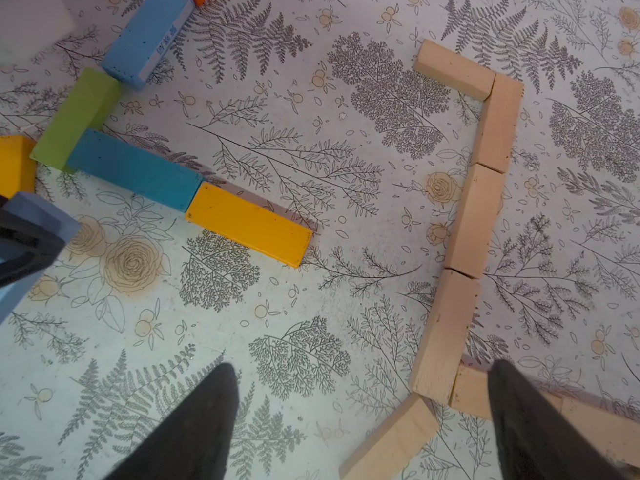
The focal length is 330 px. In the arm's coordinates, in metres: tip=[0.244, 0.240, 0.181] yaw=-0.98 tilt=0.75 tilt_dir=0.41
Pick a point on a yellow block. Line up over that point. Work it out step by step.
Yellow block: at (228, 216)
Going straight down, the gripper lands at: (325, 328)
Offset right in the image ~ -0.076 m
Offset up in the image ~ 0.076 m
Image right, in the arm's axes = (cos(yaw), sin(yaw)) = (cos(-0.98), sin(-0.98)) = (0.557, -0.830)
Image up, in the arm's axes = (-sin(yaw), cos(yaw)) = (0.830, 0.557)
Move = offset right * image right + offset up * image up = -0.076 * (0.557, -0.830) + 0.076 * (0.830, 0.557) = (0.021, 0.105) m
Goal = tip + move = (0.244, 0.240) + (0.021, 0.105) = (0.265, 0.345) m
Distance to move = sqrt(0.021**2 + 0.105**2) = 0.107 m
Lined up before the move (within 0.02 m)? 0.107 >= 0.02, so no
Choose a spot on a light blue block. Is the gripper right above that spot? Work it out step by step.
Light blue block: at (134, 57)
Going straight down, the gripper lands at: (325, 328)
Offset right in the image ~ -0.159 m
Offset up in the image ~ 0.190 m
Image right, in the arm's axes = (cos(yaw), sin(yaw)) = (cos(-0.98), sin(-0.98)) = (0.557, -0.830)
Image up, in the arm's axes = (-sin(yaw), cos(yaw)) = (0.830, 0.557)
Move = offset right * image right + offset up * image up = -0.159 * (0.557, -0.830) + 0.190 * (0.830, 0.557) = (0.069, 0.238) m
Goal = tip + move = (0.244, 0.240) + (0.069, 0.238) = (0.313, 0.478) m
Distance to move = sqrt(0.069**2 + 0.238**2) = 0.248 m
Lined up (within 0.02 m)? 0.248 >= 0.02, so no
